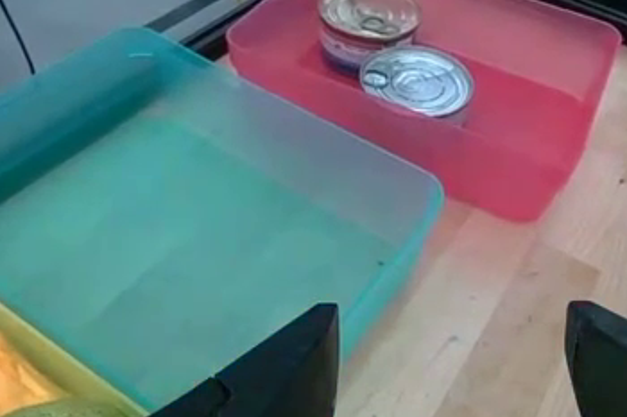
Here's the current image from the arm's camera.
Q: Which side edge of the frame is the teal bin at x=149, y=203 farthest from: right or left?
A: Right.
Q: Dragging the teal bin at x=149, y=203 to the left in the image: toward the centre or away from the centre?
A: Away from the centre.
